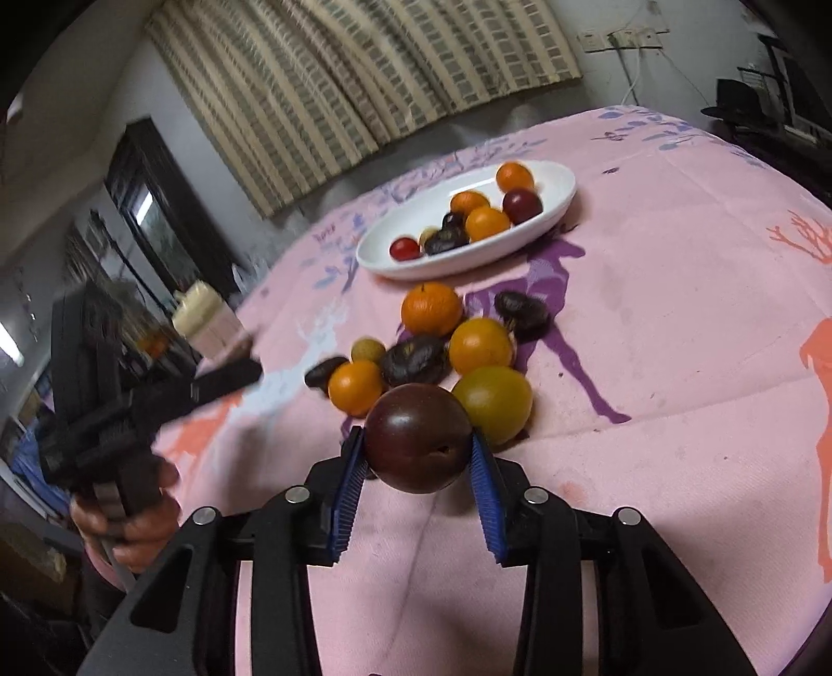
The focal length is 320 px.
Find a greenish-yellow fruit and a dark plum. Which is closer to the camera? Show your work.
Greenish-yellow fruit: at (494, 404), depth ≈ 13.3 cm
Dark plum: at (419, 437), depth ≈ 10.3 cm
Compare the depths: 10.3 < 13.3
Closer to the camera: dark plum
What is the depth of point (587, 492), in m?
0.11
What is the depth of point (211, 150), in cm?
108.9
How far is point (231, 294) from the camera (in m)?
1.51
